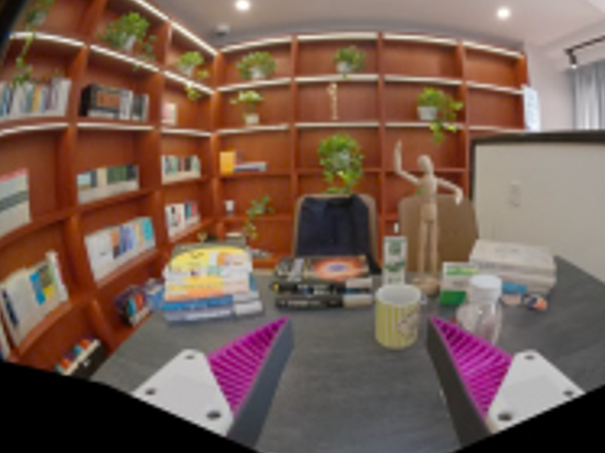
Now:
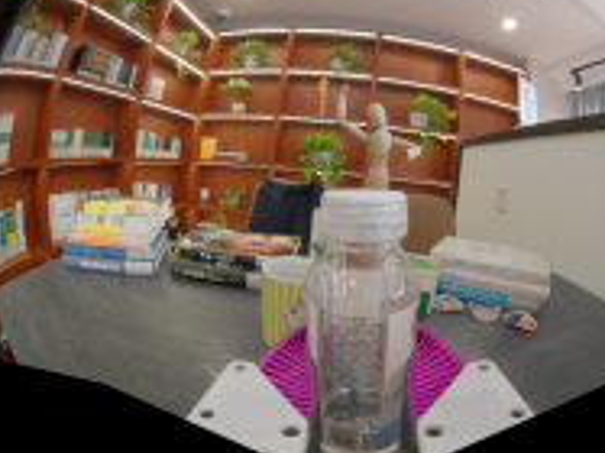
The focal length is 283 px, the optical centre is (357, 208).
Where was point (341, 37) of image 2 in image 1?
[343, 40]
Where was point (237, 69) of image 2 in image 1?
[245, 82]
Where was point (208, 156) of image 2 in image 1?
[229, 170]
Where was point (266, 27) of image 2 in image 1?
[268, 37]
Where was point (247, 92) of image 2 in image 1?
[258, 103]
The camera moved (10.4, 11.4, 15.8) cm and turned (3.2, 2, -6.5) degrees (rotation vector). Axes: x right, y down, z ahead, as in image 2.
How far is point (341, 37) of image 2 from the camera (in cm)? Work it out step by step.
Match in image 1: (343, 40)
Lens distortion: too large to triangulate
Depth ≈ 228.8 cm
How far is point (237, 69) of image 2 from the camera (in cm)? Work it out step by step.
Match in image 1: (245, 82)
Lens distortion: too large to triangulate
Depth ≈ 217.9 cm
